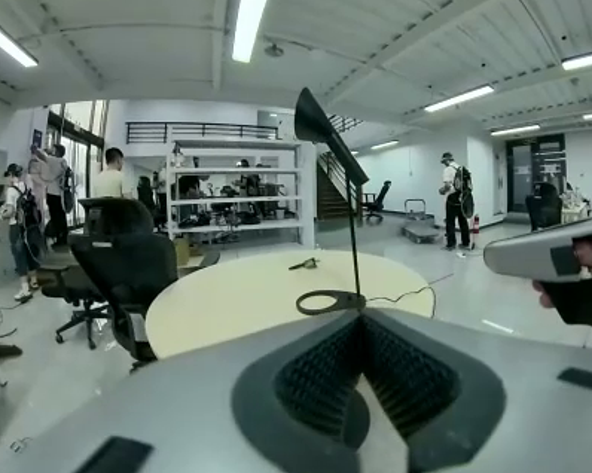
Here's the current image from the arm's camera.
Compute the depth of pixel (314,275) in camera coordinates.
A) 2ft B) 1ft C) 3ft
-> C
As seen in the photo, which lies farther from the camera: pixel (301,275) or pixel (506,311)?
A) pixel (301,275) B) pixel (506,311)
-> B
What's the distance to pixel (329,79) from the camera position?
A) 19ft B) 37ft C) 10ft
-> C
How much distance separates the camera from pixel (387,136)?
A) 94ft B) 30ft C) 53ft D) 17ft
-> D
